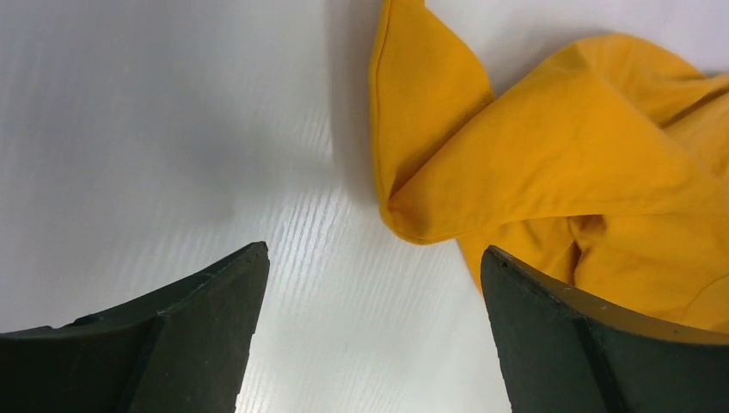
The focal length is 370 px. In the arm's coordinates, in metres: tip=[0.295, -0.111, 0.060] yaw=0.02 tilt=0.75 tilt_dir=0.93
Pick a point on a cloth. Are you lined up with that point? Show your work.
Cloth: at (568, 171)
Spot straight below the gripper: (325, 220)
Offset right in the image ~ 0.131 m
Offset up in the image ~ 0.019 m
Image right, in the arm's axes = (cos(yaw), sin(yaw)) = (cos(0.02), sin(0.02)) = (1.000, 0.020)
Image up, in the arm's axes = (-sin(yaw), cos(yaw)) = (-0.020, 1.000)
Move = offset right * image right + offset up * image up = 0.131 * (1.000, 0.020) + 0.019 * (-0.020, 1.000) = (0.131, 0.022) m
New position = tip + move = (0.295, -0.111) + (0.131, 0.022) = (0.426, -0.089) m
Distance to move = sqrt(0.131**2 + 0.022**2) = 0.133 m
Lined up (within 0.02 m)? 0.133 >= 0.02, so no
